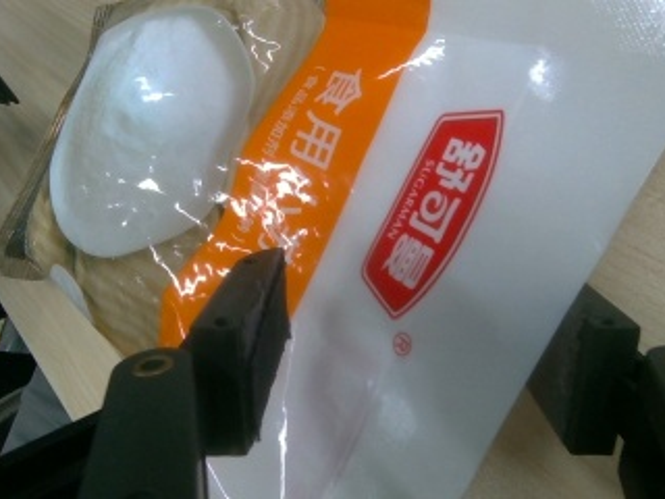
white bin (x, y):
not in the image
measured depth of the red logo:
10.0cm
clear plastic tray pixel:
not in view
